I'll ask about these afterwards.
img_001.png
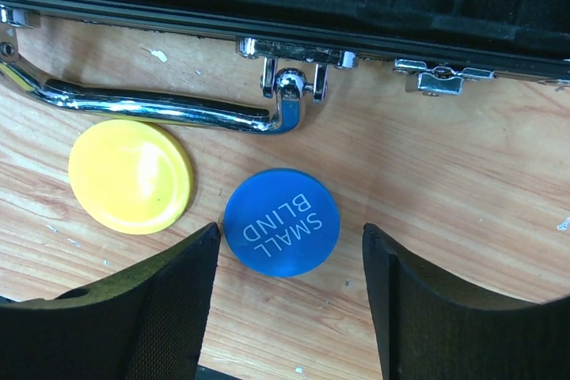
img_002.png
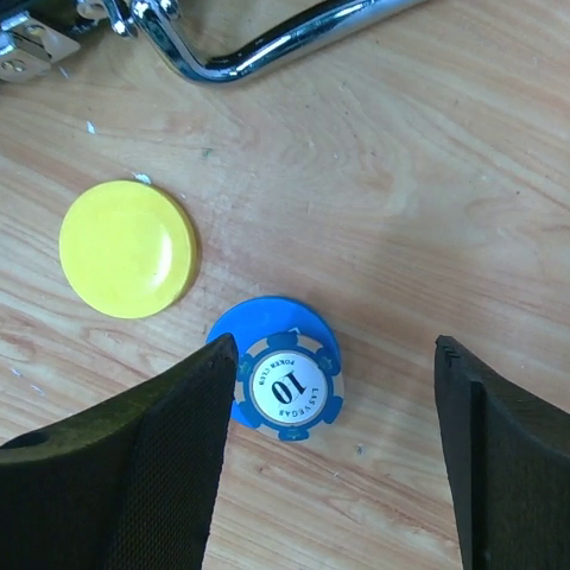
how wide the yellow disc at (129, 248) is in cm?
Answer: 5 cm
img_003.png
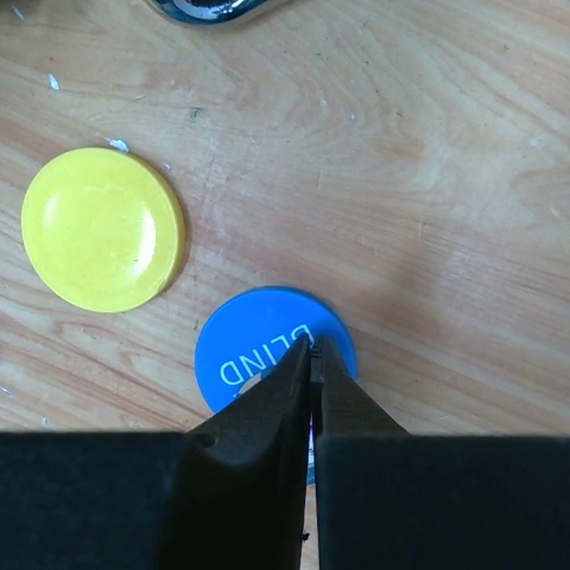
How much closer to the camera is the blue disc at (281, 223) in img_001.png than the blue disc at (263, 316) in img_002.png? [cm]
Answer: 4 cm
